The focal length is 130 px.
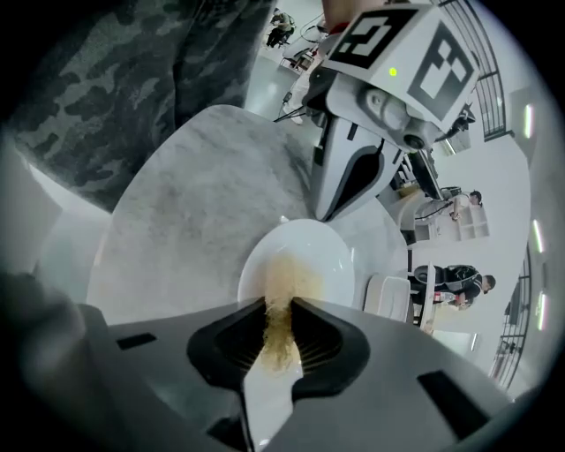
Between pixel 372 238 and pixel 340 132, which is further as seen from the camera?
pixel 372 238

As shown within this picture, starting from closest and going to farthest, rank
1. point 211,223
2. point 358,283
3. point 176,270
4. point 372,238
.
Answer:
point 176,270, point 211,223, point 358,283, point 372,238

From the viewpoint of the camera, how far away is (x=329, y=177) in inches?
4.07

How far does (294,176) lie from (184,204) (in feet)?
0.471

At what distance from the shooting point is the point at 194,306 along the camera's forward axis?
0.088m

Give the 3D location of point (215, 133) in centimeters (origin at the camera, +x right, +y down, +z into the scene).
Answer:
(-8.7, -12.6, 14.3)

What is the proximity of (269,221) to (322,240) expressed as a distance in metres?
0.066

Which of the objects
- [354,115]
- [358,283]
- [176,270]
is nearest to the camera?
[354,115]

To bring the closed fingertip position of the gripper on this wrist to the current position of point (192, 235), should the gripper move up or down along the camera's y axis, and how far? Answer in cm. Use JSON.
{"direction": "up", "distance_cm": 4.8}

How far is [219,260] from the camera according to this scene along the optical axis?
0.359 feet

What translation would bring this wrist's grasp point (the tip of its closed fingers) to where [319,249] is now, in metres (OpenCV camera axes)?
(0.050, -0.029, 0.045)

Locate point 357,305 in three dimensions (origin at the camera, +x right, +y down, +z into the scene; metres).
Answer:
(0.117, 0.117, 0.174)

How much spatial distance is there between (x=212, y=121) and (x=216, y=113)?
2.2 cm

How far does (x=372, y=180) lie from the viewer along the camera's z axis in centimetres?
11.2

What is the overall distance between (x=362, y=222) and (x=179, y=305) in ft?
0.975

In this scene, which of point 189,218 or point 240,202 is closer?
point 189,218

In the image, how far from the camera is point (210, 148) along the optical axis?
0.135 meters

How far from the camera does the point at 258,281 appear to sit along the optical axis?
0.406ft

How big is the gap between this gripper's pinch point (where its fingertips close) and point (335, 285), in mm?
88

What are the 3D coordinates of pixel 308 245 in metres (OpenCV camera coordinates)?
(0.029, 0.019, 0.145)

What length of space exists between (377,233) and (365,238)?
0.212 ft

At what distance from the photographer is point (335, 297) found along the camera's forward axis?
14.9 cm

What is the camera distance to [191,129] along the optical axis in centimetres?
12.6

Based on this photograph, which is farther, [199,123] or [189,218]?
[199,123]

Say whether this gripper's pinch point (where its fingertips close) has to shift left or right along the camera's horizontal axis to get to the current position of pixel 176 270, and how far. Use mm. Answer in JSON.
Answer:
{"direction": "left", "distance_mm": 80}

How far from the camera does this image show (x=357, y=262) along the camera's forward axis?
0.648ft

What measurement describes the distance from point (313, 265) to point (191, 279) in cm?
12.3
